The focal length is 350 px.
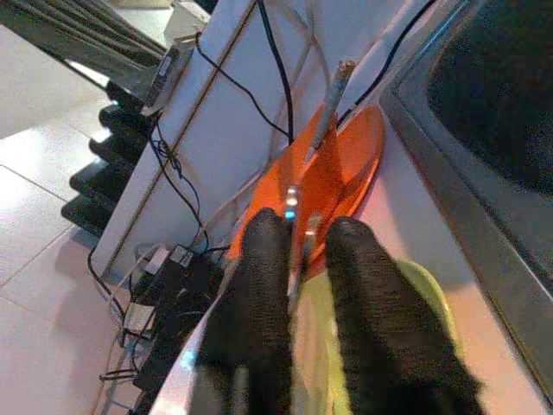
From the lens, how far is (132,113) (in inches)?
23.30

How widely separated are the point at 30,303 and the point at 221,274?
1.168 feet

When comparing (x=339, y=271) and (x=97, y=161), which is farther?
(x=97, y=161)

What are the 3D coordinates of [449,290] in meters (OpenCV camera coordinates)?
(0.082, 0.040, 0.163)

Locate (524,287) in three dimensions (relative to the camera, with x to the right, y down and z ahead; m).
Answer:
(0.094, 0.031, 0.130)

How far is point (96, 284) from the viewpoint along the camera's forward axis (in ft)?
2.364

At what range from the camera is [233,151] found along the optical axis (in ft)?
1.804

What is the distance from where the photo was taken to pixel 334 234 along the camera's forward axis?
0.091 metres

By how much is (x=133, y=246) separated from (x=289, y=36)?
0.499 m

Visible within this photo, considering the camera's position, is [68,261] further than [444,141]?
Yes

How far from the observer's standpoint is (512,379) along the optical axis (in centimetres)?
11.6

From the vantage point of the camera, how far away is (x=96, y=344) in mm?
641

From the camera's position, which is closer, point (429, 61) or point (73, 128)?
point (429, 61)

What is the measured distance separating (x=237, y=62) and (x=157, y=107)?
0.421 feet

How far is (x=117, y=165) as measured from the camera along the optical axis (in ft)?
2.143

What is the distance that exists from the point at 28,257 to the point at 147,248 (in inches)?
9.31

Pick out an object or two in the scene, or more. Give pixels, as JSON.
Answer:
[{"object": "thin utensil", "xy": [300, 254]}]

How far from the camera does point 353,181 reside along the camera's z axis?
34.3 centimetres
